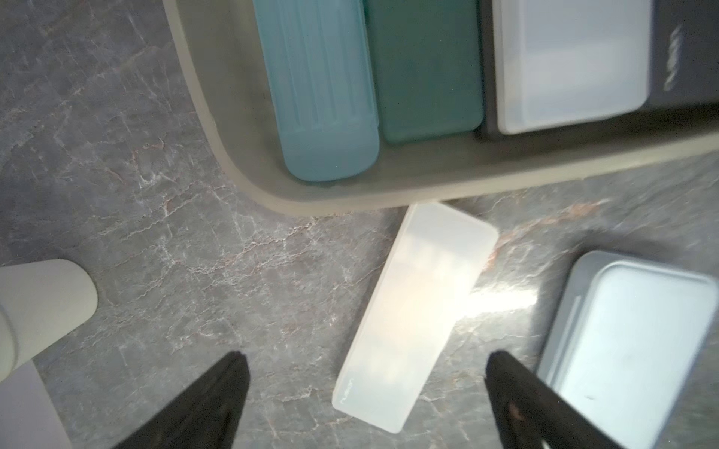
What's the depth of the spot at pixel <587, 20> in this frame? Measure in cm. roughly 13.1 cm
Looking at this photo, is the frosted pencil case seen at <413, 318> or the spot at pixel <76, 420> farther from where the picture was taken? the spot at pixel <76, 420>
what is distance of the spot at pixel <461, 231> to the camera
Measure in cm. roughly 19.1 cm
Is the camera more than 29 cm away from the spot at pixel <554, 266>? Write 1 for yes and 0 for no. 0
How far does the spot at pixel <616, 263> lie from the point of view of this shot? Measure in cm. roughly 18.0 cm
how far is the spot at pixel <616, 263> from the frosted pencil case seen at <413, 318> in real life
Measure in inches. roughly 5.9 in
